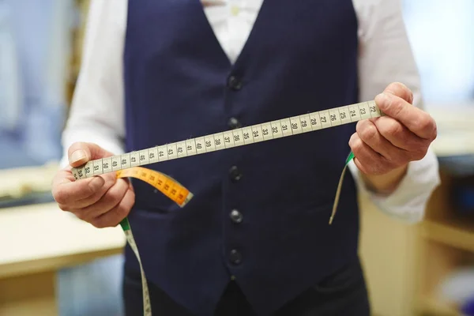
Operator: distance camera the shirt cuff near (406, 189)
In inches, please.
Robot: roughly 32.5in
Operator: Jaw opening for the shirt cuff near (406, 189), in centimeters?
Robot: roughly 8.2cm
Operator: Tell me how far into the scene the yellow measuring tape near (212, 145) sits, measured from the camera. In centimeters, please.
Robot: roughly 71.7cm
